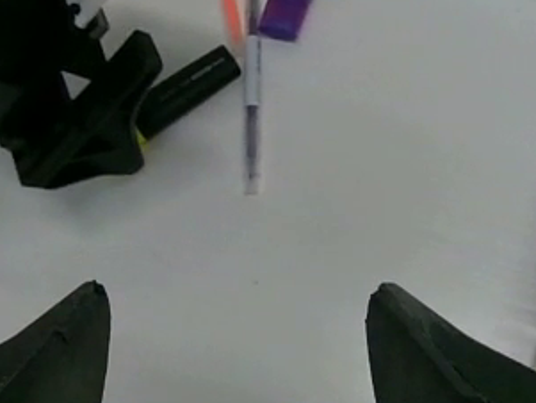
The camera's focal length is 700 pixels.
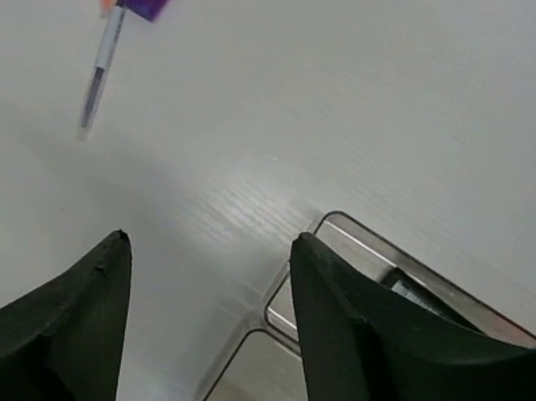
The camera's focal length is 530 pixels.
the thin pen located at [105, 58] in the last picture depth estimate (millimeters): 371
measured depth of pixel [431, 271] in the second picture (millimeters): 370
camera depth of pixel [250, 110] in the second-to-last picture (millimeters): 423
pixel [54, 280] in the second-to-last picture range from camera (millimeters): 419
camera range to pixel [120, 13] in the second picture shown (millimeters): 374
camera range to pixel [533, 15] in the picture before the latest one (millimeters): 405
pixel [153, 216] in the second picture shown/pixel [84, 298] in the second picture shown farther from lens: pixel [153, 216] in the second picture shown
